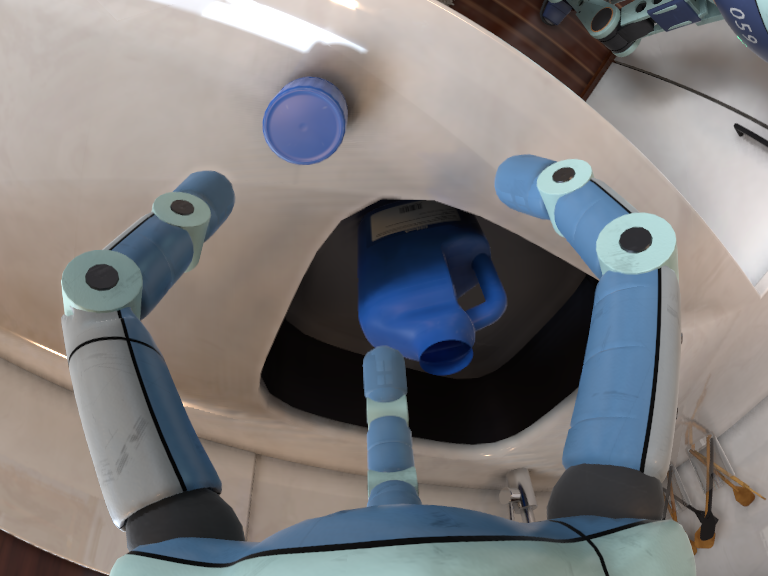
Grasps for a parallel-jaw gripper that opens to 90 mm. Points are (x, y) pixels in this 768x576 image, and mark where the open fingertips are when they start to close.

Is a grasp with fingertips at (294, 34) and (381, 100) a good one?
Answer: No

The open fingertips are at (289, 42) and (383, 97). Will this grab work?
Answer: No

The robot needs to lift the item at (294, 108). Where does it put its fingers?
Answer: [[260, 95], [356, 136]]

